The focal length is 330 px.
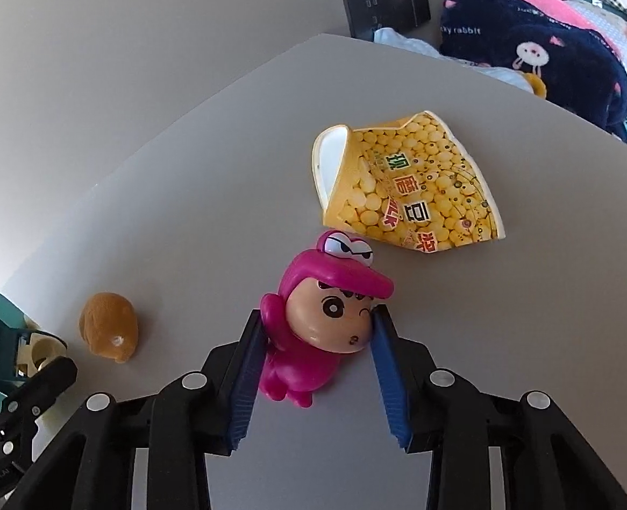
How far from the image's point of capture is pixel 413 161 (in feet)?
0.549

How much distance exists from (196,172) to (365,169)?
5.96 inches

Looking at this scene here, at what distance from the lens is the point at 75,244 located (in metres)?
0.233

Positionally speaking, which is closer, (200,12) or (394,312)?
(394,312)

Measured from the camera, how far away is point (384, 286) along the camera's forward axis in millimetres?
108

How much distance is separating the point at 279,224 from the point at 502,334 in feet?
0.426

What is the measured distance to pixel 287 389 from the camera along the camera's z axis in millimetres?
122

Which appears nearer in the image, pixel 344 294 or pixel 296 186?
pixel 344 294

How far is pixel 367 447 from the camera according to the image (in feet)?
0.375

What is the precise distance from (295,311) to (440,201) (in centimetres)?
9.1

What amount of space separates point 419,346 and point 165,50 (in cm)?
31.5

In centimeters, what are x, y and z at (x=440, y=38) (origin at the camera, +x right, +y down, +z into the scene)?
(21.8, -36.8, 44.6)

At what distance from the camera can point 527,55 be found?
0.286 m

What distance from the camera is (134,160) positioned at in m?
0.275

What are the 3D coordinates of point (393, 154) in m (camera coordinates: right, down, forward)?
(0.044, -0.055, 0.174)

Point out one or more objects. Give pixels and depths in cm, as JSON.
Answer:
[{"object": "flattened yellow snack bag", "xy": [405, 191], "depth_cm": 16.0}, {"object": "black wall panel", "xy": [386, 5], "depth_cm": 34.9}, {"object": "grey table", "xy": [561, 331], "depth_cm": 11.4}, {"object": "navy blanket", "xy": [534, 46], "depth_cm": 27.6}]

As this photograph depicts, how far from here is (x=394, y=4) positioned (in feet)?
1.162

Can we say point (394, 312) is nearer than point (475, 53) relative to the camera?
Yes
